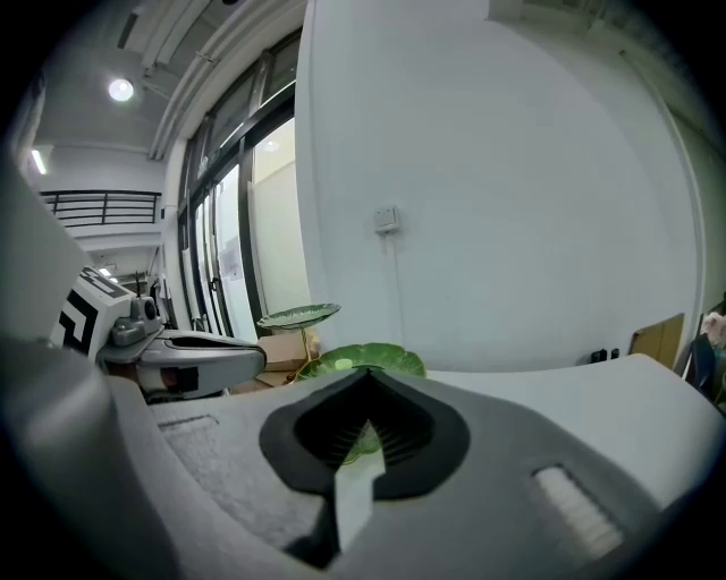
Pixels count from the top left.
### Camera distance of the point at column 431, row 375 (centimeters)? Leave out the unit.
46.1

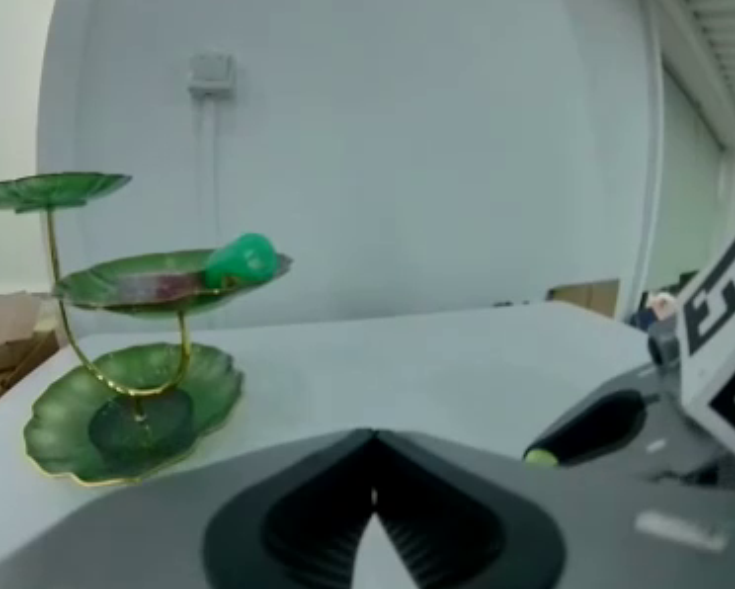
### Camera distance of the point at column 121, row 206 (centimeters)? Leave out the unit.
47.3

